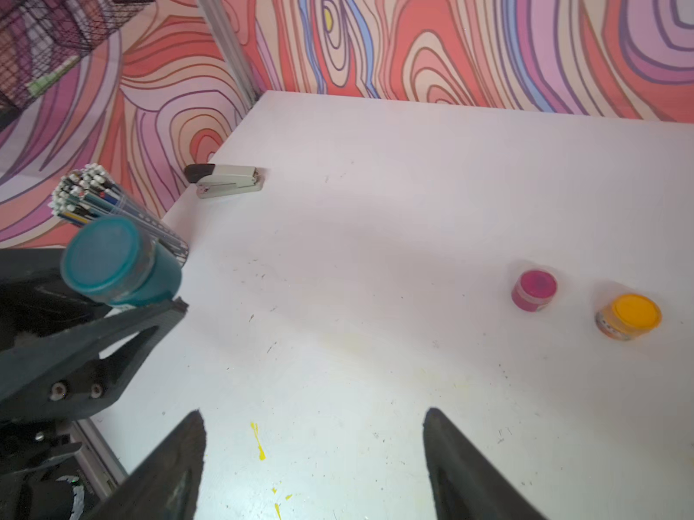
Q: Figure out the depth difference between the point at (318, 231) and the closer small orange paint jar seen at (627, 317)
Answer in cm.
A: 16.9
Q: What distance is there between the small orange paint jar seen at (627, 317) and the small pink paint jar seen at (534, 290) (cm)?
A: 7.1
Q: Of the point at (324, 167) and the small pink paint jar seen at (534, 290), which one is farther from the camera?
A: point at (324, 167)
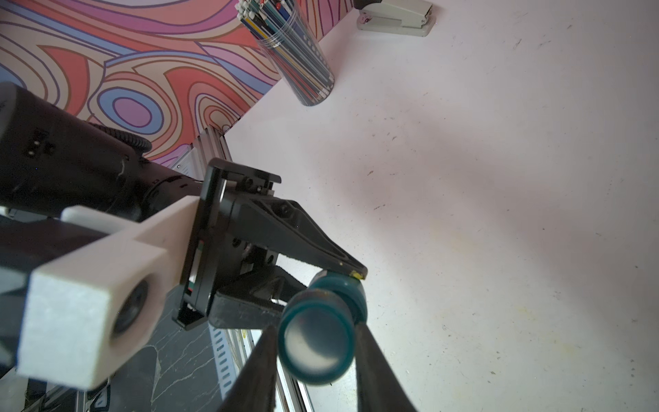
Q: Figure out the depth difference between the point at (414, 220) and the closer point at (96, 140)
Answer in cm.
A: 18.2
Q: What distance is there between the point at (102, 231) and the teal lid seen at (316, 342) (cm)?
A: 8.9
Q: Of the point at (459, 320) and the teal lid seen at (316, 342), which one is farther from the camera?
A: point at (459, 320)
